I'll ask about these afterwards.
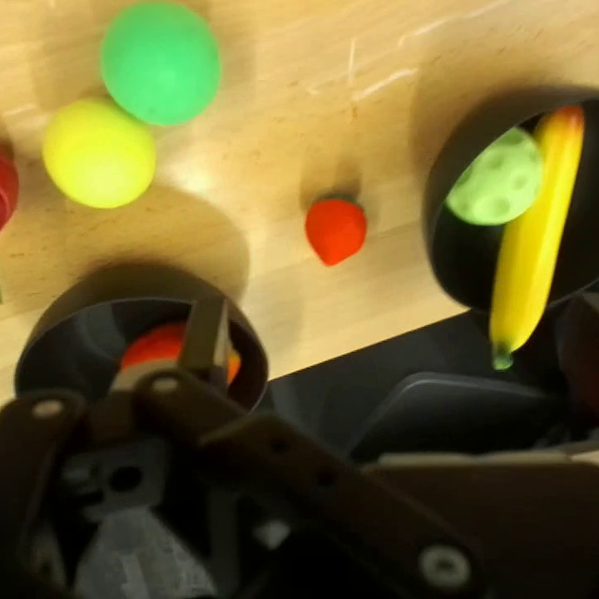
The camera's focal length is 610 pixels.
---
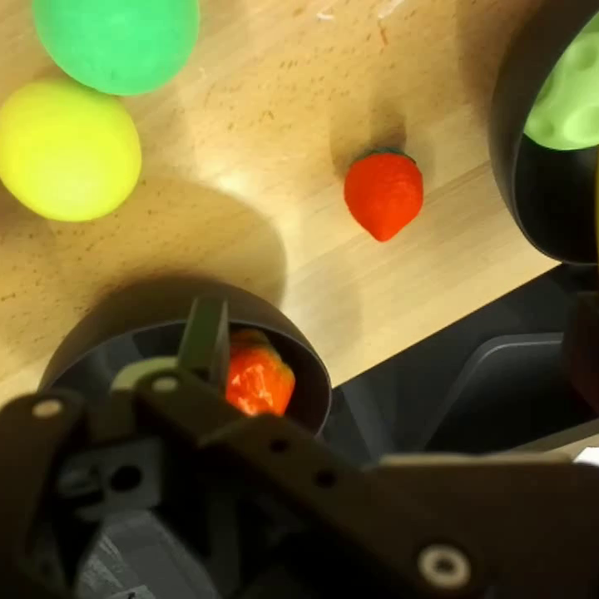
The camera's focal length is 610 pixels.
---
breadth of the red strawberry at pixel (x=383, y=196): 4.4 cm
